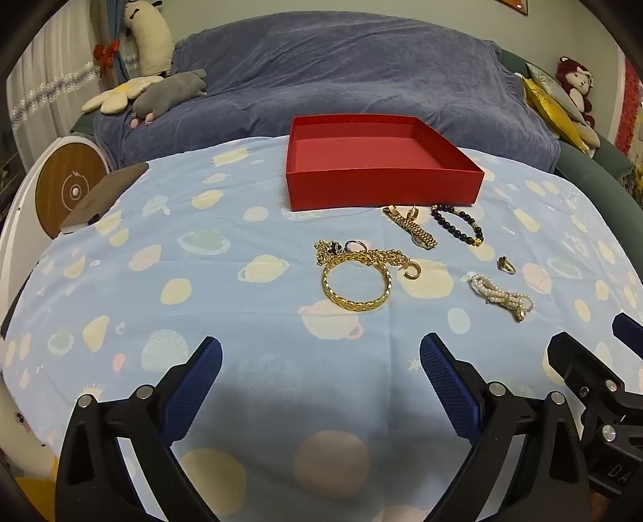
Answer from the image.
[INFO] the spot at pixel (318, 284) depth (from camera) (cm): 20.9
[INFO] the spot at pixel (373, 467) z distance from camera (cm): 11.4
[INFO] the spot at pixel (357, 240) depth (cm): 24.4
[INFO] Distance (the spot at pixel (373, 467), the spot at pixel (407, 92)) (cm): 114.9
